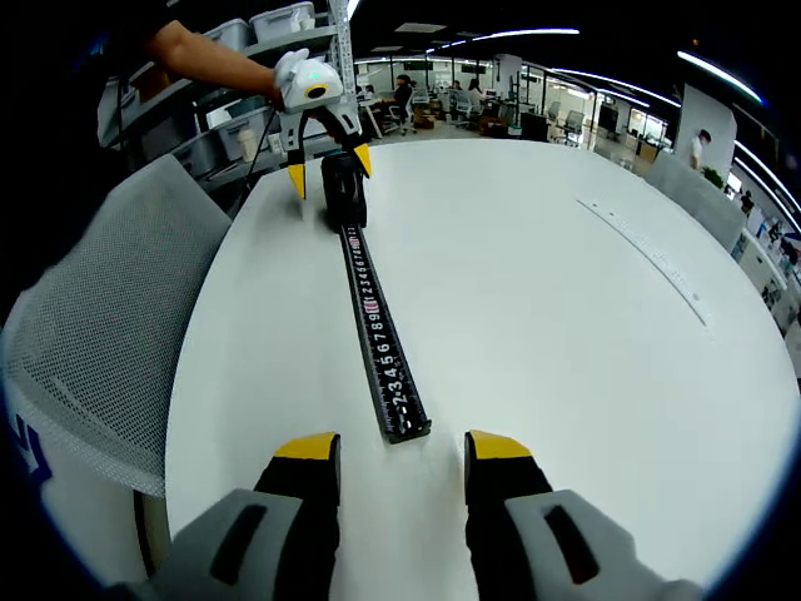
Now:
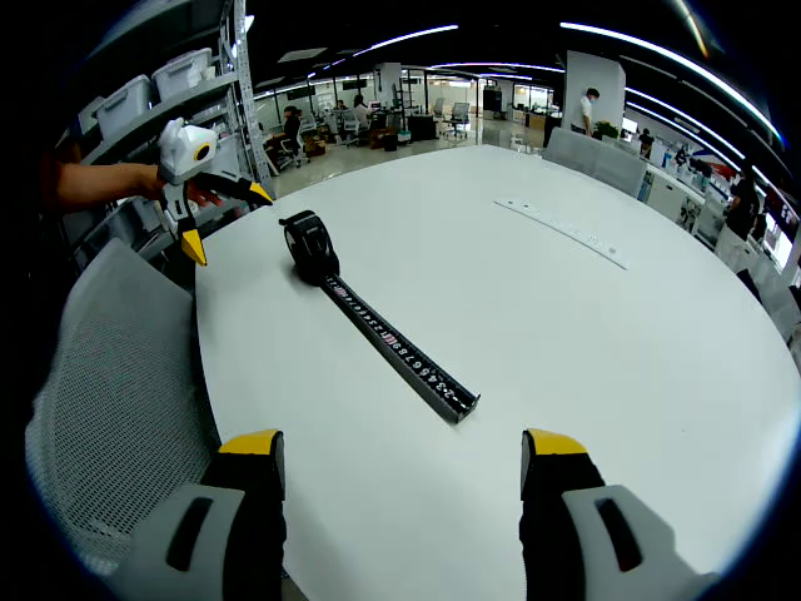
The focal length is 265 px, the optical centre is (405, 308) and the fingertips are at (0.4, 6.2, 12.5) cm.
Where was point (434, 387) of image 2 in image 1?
[386, 385]
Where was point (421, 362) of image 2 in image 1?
[389, 346]
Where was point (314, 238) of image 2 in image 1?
[341, 178]
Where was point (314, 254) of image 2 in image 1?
[340, 196]
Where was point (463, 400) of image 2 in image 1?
[412, 417]
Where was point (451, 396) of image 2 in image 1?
[400, 404]
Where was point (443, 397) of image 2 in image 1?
[389, 403]
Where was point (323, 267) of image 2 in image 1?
[348, 213]
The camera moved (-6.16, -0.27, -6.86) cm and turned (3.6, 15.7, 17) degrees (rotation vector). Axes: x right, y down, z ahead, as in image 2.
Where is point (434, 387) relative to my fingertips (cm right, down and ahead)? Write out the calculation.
Same point in image 1: (386, 385)
Lens distortion: small
Without the rotation = (386, 385) rotated by (-3.6, -15.7, -17) degrees = (338, 421)
Parallax in x = 338 - 434 = -96 px
Pixels from centre = 338 - 405 = -67 px
Depth = (focal length × move right - pixels from centre × move ahead) / parallax = (265 × (-6.16) - (-67) × (-6.86)) / (-96) = (-1632.4 - 459.62) / (-96) = -2092.02 / (-96) = 21.8 cm
Right of the camera ≈ 2.5 cm
Down from the camera ≈ 6.7 cm
Offset = (right, down, depth) - fingertips = (2.5, 6.7, 21.8) - (0.4, 6.2, 12.5) = (2.1, 0.5, 9.3) cm
If I closed now, would that point be between the fingertips? no
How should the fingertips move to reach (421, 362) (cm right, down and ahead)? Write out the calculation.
Same point in image 1: (389, 346)
Lens distortion: small
Without the rotation = (389, 346) rotated by (-3.6, -15.7, -17) degrees = (329, 380)
Parallax in x = 329 - 421 = -92 px
Pixels from centre = 329 - 405 = -76 px
Depth = (focal length × move right - pixels from centre × move ahead) / parallax = (265 × (-6.16) - (-76) × (-6.86)) / (-92) = (-1632.4 - 521.36) / (-92) = -2153.76 / (-92) = 23.4 cm
Right of the camera = (x - centre x) × depth / focal length = (421 - 405) × 23.4 / 265 = 1.4 cm
Down from the camera = (y - centre y) × depth / focal length = (362 - 308) × 23.4 / 265 = 4.8 cm
Offset = (right, down, depth) - fingertips = (1.4, 4.8, 23.4) - (0.4, 6.2, 12.5) = (1.0, -1.4, 10.9) cm
If I closed now, would that point be between the fingertips? no
